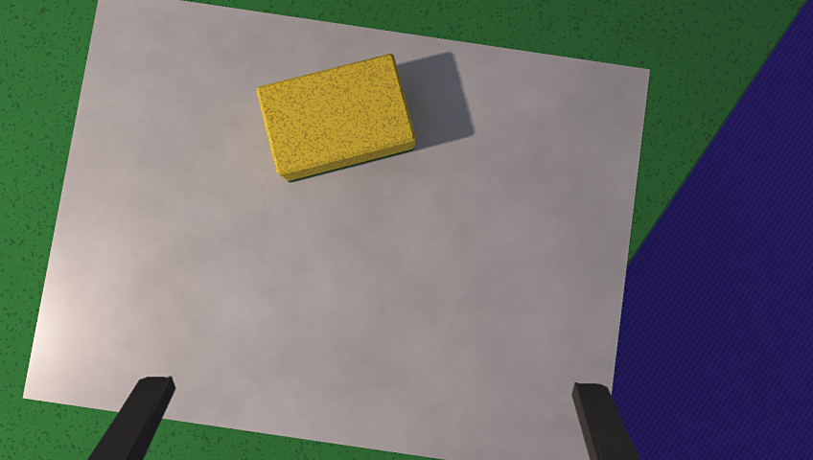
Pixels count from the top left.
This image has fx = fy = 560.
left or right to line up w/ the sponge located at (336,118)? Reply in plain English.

I'd say left.

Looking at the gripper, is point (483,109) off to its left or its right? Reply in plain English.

I'm going with right.

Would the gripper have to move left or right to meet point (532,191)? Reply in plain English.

Going by the photo, right.

